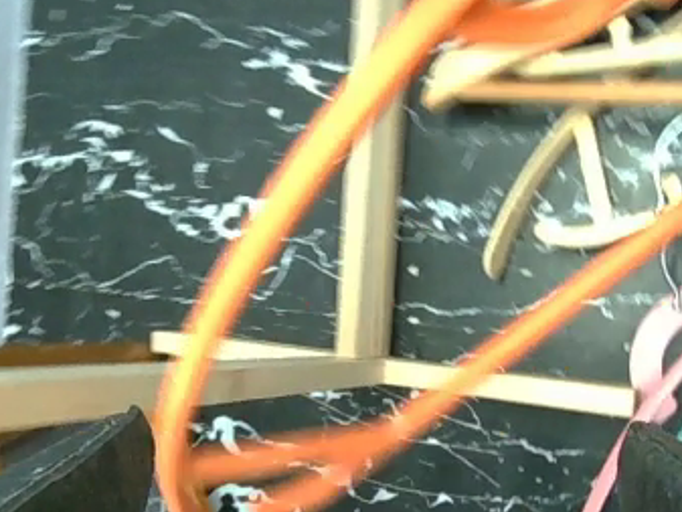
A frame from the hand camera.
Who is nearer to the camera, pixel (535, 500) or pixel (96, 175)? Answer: That would be pixel (535, 500).
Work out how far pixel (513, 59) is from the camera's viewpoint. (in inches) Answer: Roughly 15.1 in from the viewpoint.
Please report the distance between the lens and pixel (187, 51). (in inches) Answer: Looks like 19.8 in.
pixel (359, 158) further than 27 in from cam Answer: No
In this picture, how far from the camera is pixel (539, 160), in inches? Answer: Roughly 15.6 in from the viewpoint.
